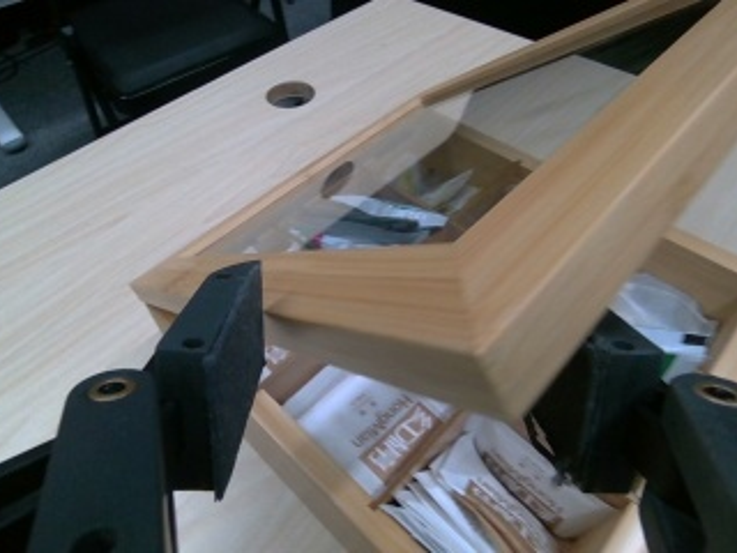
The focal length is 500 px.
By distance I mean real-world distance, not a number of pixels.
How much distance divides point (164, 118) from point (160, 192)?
11.2 cm

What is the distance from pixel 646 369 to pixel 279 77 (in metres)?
0.52

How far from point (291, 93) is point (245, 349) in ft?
1.56

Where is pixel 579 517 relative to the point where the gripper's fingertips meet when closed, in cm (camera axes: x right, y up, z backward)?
(8.0, -8.9, -8.9)

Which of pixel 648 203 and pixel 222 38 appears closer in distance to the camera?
pixel 648 203

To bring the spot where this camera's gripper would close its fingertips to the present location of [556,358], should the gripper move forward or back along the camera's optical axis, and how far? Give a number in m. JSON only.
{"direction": "back", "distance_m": 0.035}

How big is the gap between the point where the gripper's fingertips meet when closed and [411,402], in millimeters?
137

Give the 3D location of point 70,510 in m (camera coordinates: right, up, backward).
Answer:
(-0.030, -0.023, -0.048)

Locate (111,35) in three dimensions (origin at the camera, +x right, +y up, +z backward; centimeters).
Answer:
(-54.2, 50.8, -102.1)

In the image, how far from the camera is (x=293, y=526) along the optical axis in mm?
250

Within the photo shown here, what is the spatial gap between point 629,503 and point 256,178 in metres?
0.34

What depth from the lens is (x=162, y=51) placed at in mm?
979

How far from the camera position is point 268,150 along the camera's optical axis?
442 millimetres

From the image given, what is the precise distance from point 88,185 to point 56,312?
13.5 centimetres

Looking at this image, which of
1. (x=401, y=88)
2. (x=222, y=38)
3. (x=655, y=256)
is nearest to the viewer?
(x=655, y=256)

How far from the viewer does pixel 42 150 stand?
1453 mm

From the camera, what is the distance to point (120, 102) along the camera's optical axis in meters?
0.93

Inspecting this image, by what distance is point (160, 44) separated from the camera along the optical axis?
3.268 ft

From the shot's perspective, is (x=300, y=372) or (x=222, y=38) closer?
(x=300, y=372)

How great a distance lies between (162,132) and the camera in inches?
18.24

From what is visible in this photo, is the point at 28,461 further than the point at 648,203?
No

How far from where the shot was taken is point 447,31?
0.58m

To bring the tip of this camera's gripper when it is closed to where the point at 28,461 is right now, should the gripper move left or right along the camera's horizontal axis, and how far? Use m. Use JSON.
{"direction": "left", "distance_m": 0.048}

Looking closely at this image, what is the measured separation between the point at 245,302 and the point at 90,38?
3.927 ft

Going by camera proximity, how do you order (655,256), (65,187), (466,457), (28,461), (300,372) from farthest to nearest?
(65,187) > (655,256) > (300,372) > (466,457) > (28,461)

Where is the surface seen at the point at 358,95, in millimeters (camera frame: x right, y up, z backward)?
(-11, 180, -498)

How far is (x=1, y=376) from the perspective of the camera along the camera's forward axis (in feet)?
0.99
